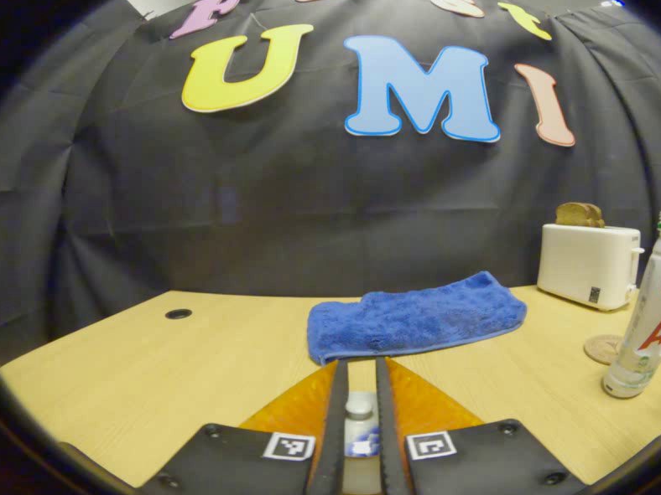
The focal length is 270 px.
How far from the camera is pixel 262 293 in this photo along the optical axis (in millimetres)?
611

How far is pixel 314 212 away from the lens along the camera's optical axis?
0.559 meters

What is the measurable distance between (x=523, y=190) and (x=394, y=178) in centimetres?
31.7

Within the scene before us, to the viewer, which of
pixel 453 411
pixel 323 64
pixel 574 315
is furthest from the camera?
pixel 323 64

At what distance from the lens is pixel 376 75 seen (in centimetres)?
48.7

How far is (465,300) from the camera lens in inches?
16.13

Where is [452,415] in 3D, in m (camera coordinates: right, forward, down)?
(0.043, 0.075, 0.072)

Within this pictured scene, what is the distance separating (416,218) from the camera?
0.541 meters

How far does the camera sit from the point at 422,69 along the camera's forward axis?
1.552ft

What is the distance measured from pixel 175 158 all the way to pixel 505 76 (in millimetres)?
858

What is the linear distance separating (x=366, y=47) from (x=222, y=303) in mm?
755

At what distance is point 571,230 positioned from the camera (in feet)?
1.229

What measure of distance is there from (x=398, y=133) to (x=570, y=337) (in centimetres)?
53.8

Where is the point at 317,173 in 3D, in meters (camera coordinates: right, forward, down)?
(-0.029, 0.542, -0.172)

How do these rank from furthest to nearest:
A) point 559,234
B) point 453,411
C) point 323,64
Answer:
1. point 323,64
2. point 559,234
3. point 453,411

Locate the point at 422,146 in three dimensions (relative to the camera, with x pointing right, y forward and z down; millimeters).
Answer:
(187, 511, -241)

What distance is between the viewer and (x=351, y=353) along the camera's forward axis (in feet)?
1.015

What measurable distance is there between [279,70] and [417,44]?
1.136 feet

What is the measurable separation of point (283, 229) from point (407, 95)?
43.1cm

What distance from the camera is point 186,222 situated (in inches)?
22.68

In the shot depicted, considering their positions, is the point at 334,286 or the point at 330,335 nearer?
the point at 330,335

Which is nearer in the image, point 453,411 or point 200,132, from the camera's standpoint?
point 453,411

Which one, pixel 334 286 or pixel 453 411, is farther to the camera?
pixel 334 286
